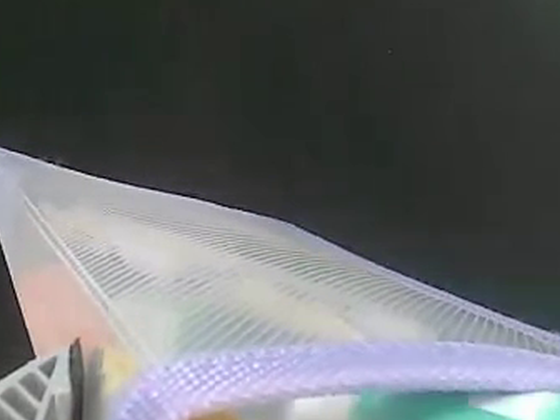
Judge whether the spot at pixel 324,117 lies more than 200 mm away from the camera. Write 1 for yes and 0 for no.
1
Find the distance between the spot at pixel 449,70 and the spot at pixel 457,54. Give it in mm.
11
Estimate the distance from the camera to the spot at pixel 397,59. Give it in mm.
415
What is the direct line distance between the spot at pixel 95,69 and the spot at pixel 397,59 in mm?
164
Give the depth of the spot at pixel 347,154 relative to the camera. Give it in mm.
395
